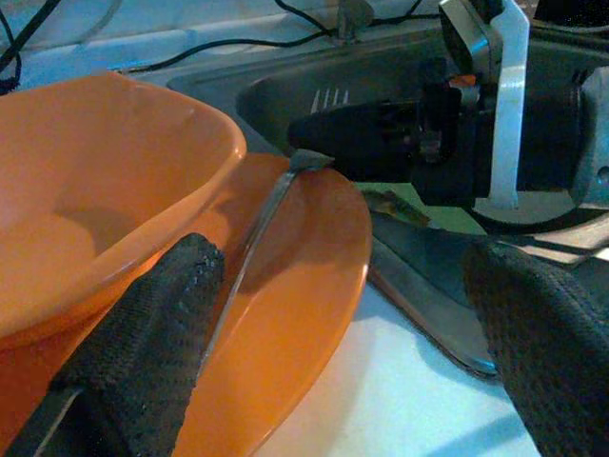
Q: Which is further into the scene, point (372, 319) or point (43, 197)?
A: point (43, 197)
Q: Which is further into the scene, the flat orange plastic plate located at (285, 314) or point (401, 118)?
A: point (401, 118)
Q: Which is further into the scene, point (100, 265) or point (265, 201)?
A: point (265, 201)
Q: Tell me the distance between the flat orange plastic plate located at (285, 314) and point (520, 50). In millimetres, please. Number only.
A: 142
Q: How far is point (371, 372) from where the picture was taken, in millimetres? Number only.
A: 150
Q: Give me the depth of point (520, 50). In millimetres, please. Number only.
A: 152
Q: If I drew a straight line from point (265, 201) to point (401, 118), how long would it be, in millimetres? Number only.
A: 82
